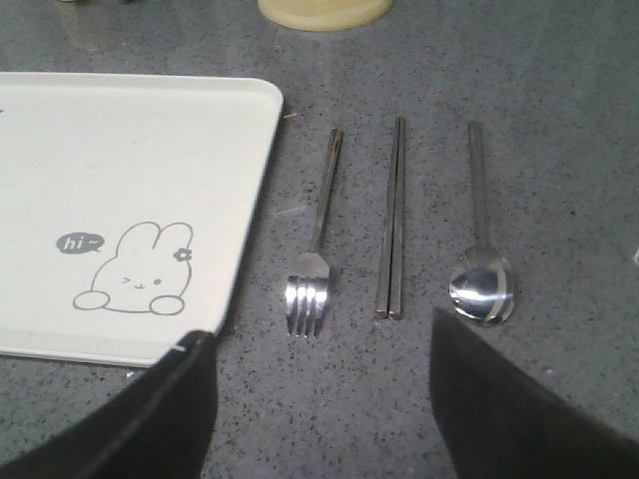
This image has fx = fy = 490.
fingertip approach offset of the thin metal utensil near (391, 266) = 175 mm.
the silver fork ahead of fingertips along the gripper's axis = 164 mm.
the slim shiny metal utensil handle near (335, 134) position wrt fingertips = Right by 10 mm, up by 5 mm and forward by 289 mm.
range to the tray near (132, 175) = 368 mm.
the tray offset left or right of the gripper = Left by 142 mm.
